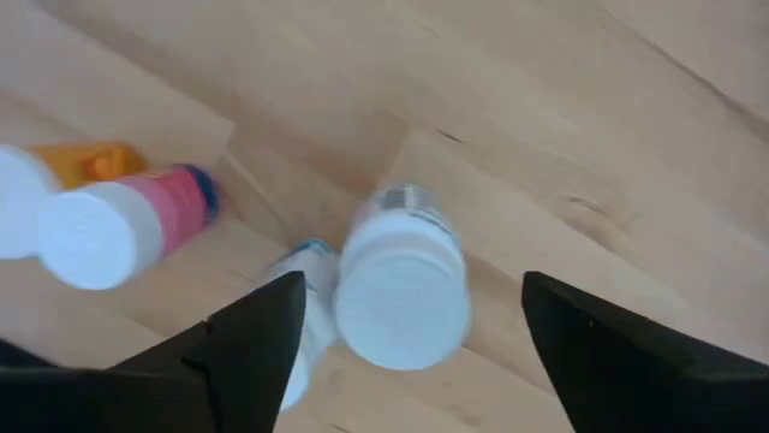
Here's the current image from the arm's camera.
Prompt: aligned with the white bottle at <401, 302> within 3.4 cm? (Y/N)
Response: Y

